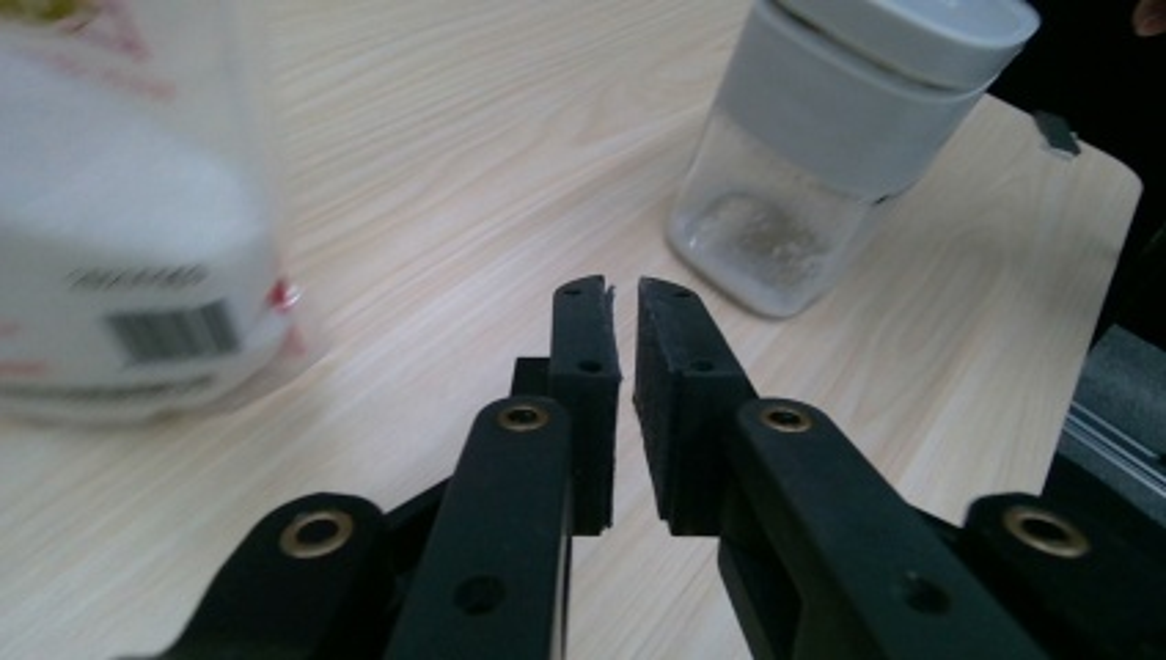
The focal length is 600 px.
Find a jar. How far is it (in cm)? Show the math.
Location: (826, 152)
Endpoints: (741, 42), (916, 180)
Apparent size = √((916 − 741)² + (180 − 42)²) = 223 px
True size ≈ 7.3 cm
Distance = focal length × true size ÷ apparent size = 600 × 7.3 ÷ 223 = 19.6 cm
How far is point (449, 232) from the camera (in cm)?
24.5
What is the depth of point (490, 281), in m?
0.233
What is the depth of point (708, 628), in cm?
16.9
